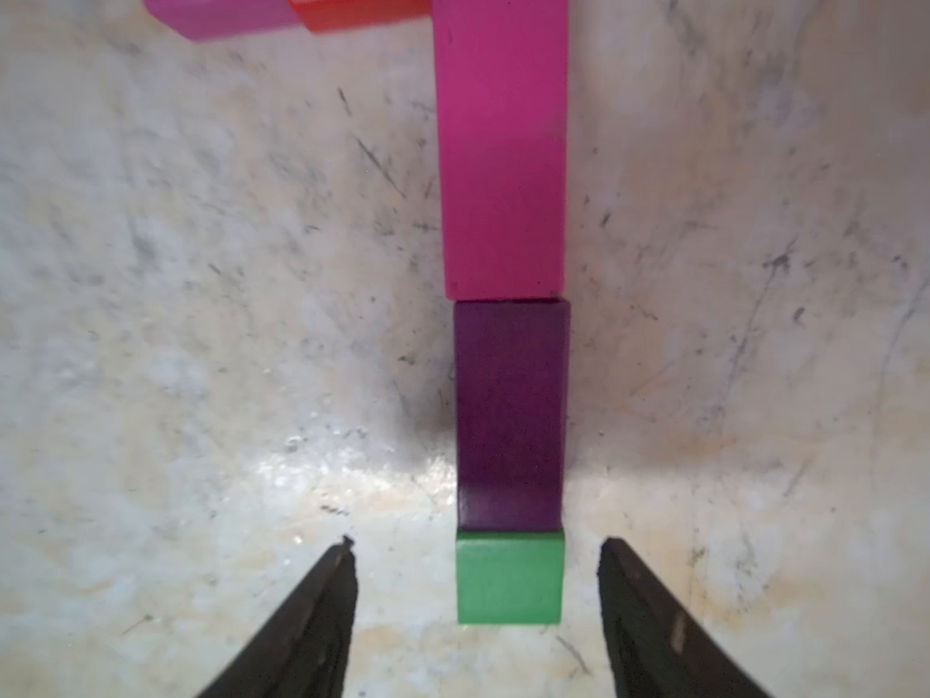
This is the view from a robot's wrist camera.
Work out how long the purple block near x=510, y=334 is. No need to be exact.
Approx. 6 cm
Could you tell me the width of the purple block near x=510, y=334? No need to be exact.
Approx. 3 cm
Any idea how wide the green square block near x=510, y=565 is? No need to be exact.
Approx. 3 cm
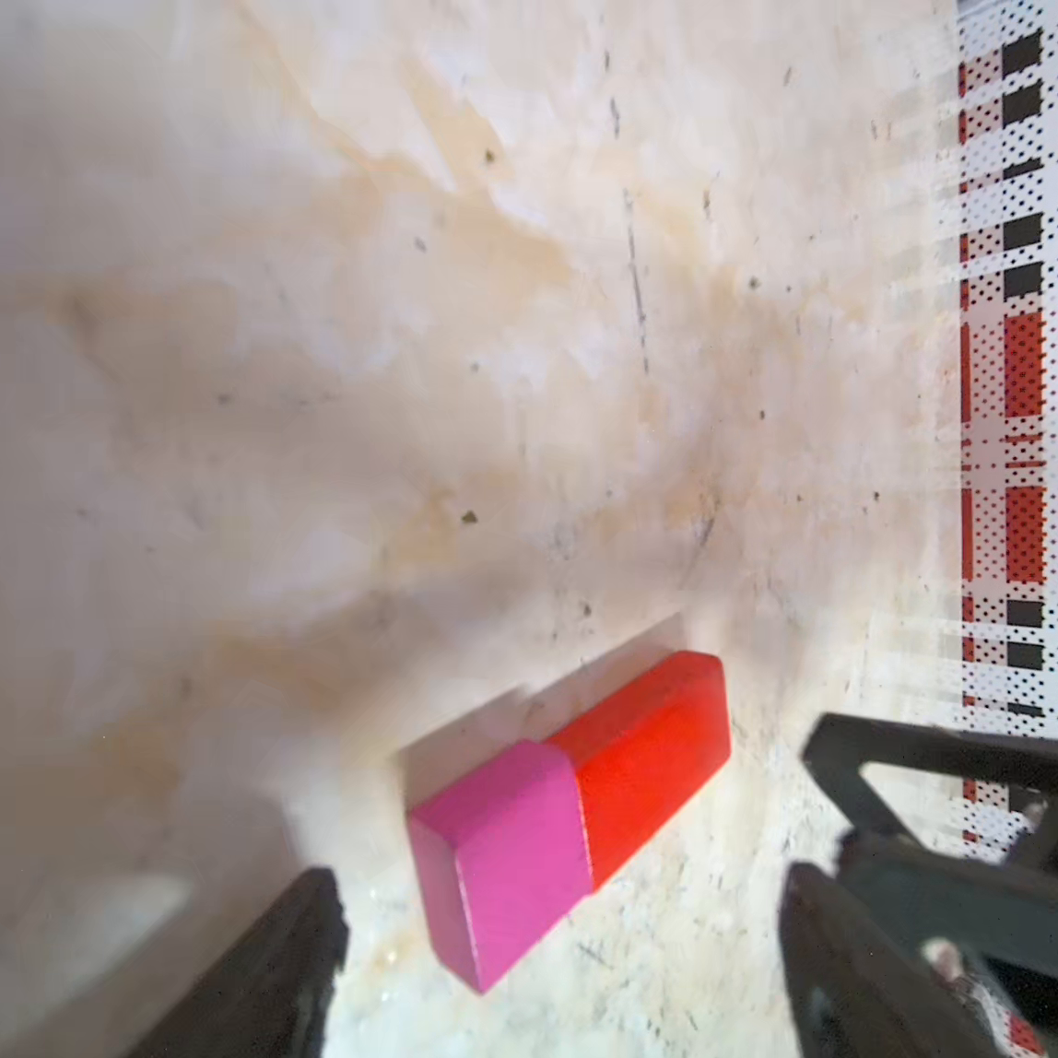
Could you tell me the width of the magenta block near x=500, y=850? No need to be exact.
Approx. 3 cm
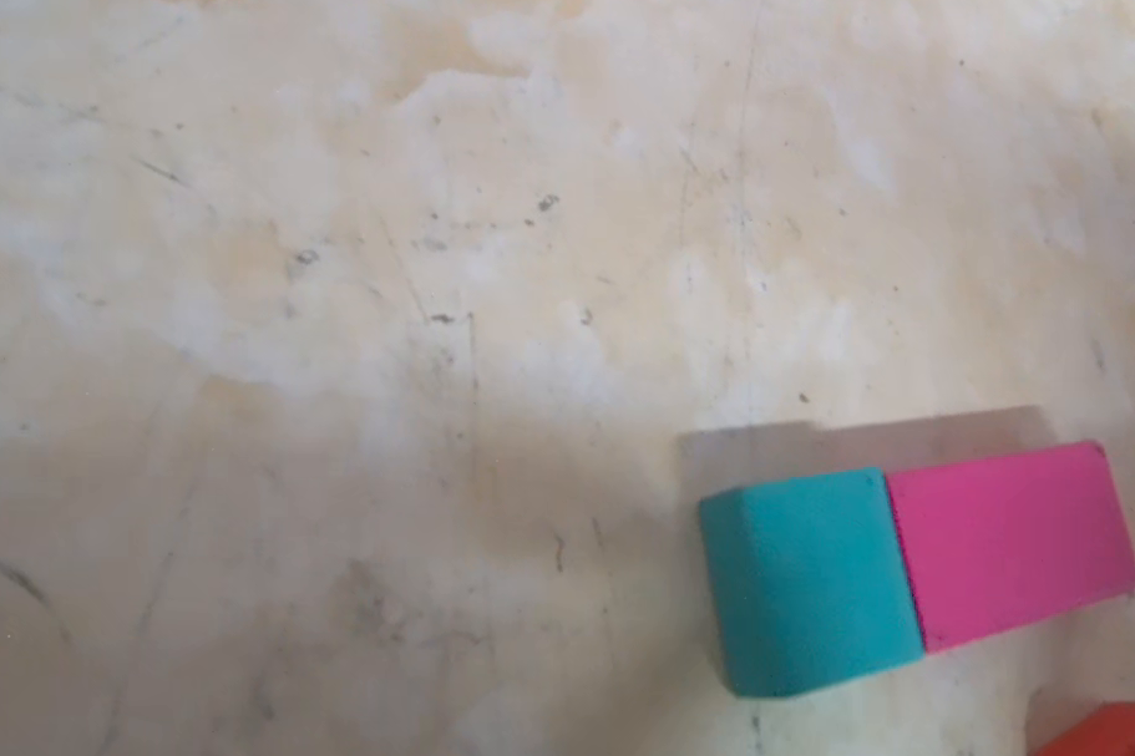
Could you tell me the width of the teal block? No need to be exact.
Approx. 3 cm
